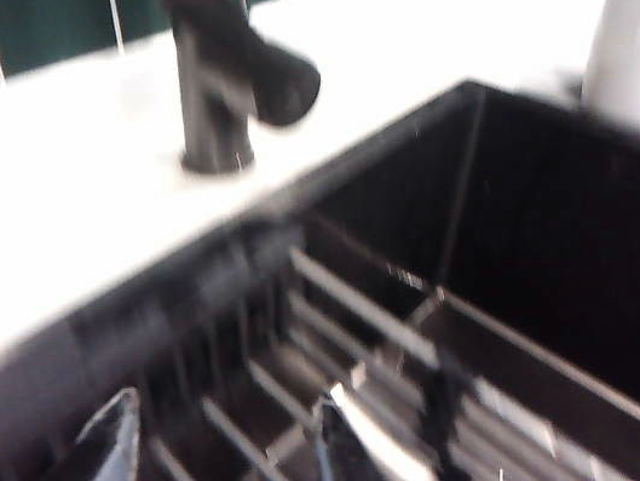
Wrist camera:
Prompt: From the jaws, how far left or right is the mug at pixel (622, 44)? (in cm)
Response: Right: 25.2cm.

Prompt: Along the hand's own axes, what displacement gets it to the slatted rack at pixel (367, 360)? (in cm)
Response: Right: 5.2cm, down: 12.8cm and forward: 13.6cm.

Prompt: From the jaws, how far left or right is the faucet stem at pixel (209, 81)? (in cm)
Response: Left: 3.1cm.

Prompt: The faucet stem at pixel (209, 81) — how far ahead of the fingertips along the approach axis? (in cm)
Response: 22.7cm.

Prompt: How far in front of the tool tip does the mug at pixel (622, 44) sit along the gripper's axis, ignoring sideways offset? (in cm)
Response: 33.6cm.

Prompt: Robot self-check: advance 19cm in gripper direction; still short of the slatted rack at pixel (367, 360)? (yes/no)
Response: No.

